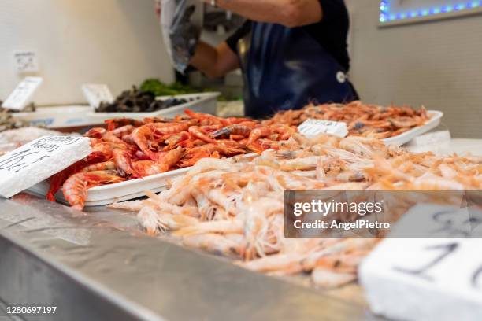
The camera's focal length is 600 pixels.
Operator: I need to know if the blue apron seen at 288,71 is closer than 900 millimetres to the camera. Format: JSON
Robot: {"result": false}
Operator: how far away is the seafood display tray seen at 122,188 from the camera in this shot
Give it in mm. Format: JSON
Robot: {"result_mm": 931}
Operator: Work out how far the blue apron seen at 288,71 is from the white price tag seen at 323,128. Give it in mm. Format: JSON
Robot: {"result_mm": 701}
